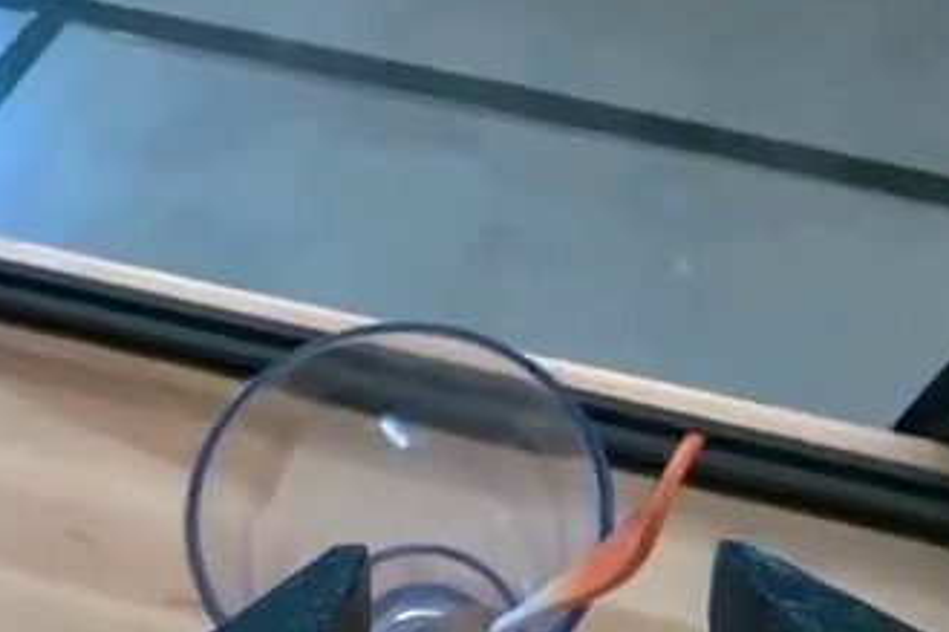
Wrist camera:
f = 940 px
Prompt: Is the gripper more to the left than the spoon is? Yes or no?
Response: Yes

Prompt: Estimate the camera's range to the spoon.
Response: 183 millimeters

